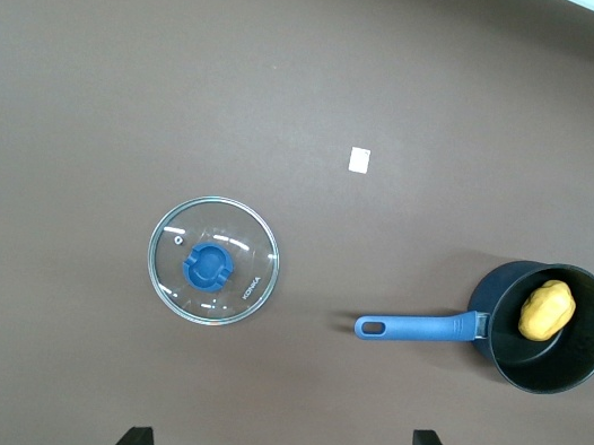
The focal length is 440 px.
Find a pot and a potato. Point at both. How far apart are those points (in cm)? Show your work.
Pot: at (552, 371), depth: about 60.0 cm
Potato: at (546, 311), depth: about 57.7 cm
Difference across the image: about 8.8 cm
Depth difference = 60.0 - 57.7 = 2.3 cm
Distance = sqrt(difference across the image^2 + depth difference^2) = sqrt(8.8^2 + 2.3^2) = 9.1 cm
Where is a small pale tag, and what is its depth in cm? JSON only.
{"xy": [360, 159], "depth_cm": 57.8}
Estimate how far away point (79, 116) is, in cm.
54.2
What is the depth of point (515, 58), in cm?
57.5
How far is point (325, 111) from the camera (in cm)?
56.6
